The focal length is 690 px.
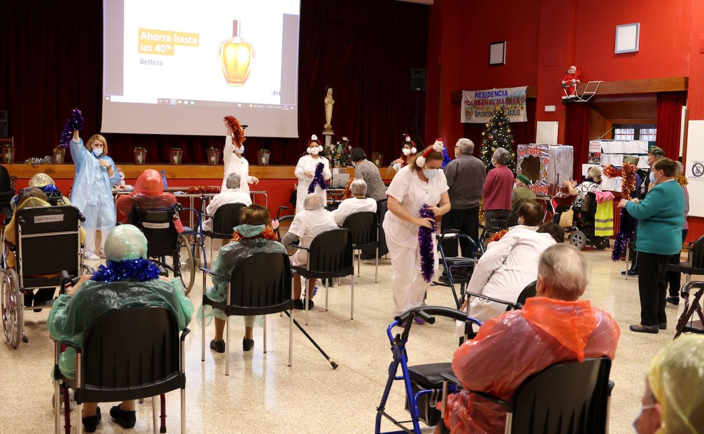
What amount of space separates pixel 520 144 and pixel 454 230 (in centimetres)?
641

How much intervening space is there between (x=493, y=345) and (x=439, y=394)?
621 mm

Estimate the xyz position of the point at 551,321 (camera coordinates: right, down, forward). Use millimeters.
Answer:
(658, 345, 2285)

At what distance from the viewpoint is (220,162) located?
12133 millimetres

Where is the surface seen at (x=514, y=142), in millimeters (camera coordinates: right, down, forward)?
(3018, -1391, 12891)

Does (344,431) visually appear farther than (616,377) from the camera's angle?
No

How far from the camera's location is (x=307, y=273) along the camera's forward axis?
17.8ft

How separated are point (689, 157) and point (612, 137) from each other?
2.03 metres

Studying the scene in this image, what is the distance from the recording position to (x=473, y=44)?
13477mm

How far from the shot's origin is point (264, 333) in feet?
15.6

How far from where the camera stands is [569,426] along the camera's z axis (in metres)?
2.36

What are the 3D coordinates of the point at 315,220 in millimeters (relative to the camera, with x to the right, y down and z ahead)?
(-304, 26, 5699)

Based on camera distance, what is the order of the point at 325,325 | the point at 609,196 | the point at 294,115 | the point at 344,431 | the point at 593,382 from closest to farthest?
1. the point at 593,382
2. the point at 344,431
3. the point at 325,325
4. the point at 609,196
5. the point at 294,115

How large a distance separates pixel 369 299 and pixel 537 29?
7661 millimetres

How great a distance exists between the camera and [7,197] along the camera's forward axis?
28.5 feet

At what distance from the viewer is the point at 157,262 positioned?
5426 mm

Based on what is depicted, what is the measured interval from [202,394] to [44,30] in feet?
28.2

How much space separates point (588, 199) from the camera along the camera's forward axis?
948 centimetres

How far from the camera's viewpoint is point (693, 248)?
17.9 ft

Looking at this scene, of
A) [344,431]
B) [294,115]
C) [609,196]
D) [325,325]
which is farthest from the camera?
[294,115]

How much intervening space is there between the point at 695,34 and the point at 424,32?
5.91 meters

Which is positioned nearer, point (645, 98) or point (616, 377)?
point (616, 377)

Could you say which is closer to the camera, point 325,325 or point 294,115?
point 325,325
